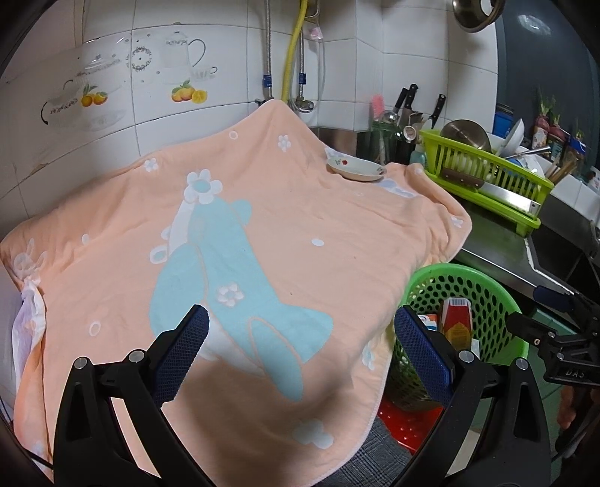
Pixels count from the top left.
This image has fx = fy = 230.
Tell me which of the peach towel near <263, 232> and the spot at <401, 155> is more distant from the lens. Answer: the spot at <401, 155>
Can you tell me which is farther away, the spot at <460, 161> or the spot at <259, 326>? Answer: the spot at <460, 161>
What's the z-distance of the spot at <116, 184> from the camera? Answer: 370 mm
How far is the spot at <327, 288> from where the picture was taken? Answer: 302 mm
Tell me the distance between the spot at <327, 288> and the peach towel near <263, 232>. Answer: 170 mm
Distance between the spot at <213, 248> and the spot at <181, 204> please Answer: 205 mm
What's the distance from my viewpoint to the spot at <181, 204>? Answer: 488 mm
